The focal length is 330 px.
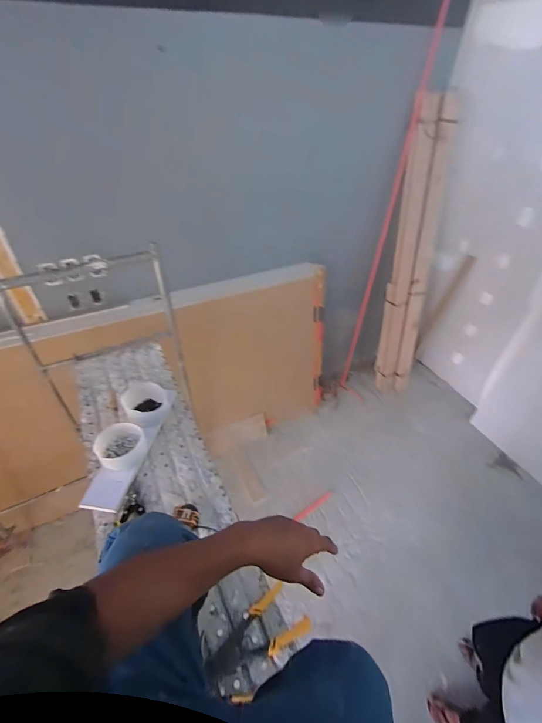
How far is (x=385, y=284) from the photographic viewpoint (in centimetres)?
259.8

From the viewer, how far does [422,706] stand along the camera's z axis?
158.7 centimetres

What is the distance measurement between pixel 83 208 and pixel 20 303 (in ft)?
2.577

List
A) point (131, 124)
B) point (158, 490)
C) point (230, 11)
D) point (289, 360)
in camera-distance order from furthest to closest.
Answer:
point (289, 360)
point (131, 124)
point (230, 11)
point (158, 490)

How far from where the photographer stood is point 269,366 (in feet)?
8.811

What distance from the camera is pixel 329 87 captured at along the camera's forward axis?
2.024 m

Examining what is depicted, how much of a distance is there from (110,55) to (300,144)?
3.868 ft

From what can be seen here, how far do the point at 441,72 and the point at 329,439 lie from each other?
239.8 cm

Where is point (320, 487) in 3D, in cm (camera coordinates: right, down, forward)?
(35.6, 90.3, 240.0)

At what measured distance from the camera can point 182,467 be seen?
1137mm

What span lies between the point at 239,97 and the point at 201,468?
2186 millimetres

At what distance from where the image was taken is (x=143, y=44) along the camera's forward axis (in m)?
1.664

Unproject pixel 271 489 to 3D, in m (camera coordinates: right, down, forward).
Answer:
(0.002, 0.935, 2.452)

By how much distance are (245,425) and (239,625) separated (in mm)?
1885

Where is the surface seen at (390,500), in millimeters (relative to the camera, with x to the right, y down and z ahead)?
(788, 912, 2198)

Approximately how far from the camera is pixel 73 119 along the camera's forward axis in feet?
5.679

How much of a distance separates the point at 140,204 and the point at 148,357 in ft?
4.362

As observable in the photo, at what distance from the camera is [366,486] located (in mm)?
2309

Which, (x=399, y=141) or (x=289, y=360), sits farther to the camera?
(x=289, y=360)

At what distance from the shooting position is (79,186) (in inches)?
78.71

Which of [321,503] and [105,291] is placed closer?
[105,291]

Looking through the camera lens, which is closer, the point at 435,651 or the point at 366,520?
the point at 435,651

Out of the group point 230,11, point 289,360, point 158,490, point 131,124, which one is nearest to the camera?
point 158,490
